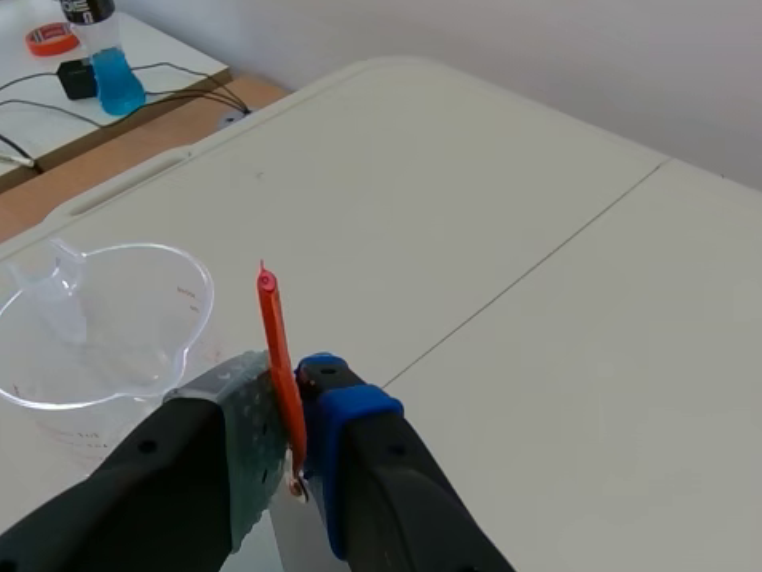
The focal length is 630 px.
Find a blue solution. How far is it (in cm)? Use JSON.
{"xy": [120, 88], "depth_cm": 92.9}
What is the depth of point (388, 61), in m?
0.542
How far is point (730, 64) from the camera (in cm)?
49.3
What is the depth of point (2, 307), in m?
0.261
